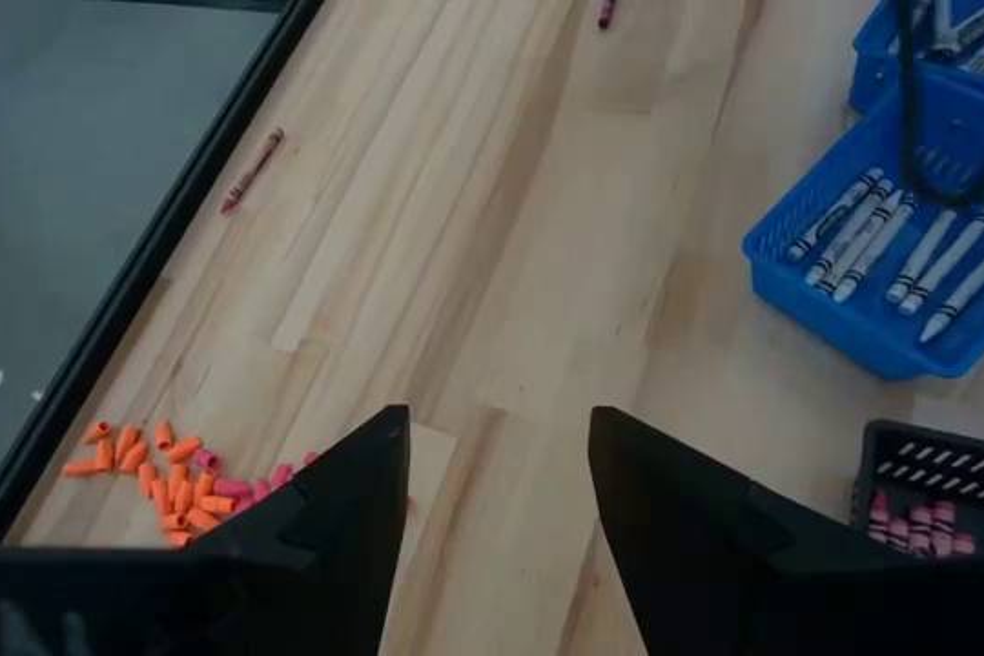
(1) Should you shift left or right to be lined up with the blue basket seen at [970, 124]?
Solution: right
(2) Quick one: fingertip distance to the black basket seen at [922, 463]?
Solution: 11 inches
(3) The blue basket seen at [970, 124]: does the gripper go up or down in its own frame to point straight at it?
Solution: up
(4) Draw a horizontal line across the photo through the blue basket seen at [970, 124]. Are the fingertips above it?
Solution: no
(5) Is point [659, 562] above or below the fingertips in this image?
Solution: below
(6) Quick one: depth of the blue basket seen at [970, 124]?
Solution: 13 inches
